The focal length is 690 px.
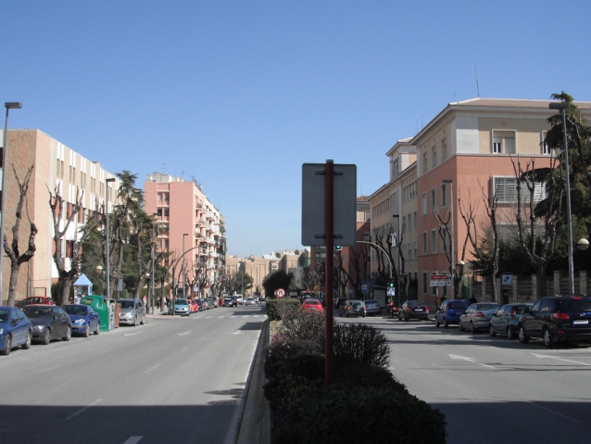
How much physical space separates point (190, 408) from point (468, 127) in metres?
49.7

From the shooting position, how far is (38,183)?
5120 centimetres

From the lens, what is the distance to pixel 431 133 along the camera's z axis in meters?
64.0

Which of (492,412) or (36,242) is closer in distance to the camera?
(492,412)

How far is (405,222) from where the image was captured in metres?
75.6

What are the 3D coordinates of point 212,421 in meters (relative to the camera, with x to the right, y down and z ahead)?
(-1.23, 2.95, 10.12)

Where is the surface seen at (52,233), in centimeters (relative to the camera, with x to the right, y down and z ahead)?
(-1916, 88, 5399)

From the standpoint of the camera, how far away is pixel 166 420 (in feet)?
33.1

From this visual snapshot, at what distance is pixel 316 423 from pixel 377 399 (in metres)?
0.54

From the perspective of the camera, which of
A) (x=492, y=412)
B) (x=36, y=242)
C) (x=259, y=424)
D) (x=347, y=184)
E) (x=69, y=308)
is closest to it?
(x=347, y=184)

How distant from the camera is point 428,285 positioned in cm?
6568

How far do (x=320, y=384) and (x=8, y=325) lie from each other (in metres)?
17.0

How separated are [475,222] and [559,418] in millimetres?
48168

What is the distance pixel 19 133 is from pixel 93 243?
14891mm

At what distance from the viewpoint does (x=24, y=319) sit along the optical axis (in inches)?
929

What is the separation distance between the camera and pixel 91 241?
63390mm

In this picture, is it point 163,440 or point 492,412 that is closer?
point 163,440

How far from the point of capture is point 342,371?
838 cm

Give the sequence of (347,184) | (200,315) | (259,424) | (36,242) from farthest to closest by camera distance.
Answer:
(200,315) > (36,242) > (259,424) > (347,184)

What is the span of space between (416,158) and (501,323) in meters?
50.0

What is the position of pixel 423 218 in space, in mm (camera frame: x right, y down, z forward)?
(12589, -358, 67197)

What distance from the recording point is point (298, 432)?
5.82 metres

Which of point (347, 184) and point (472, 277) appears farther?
point (472, 277)
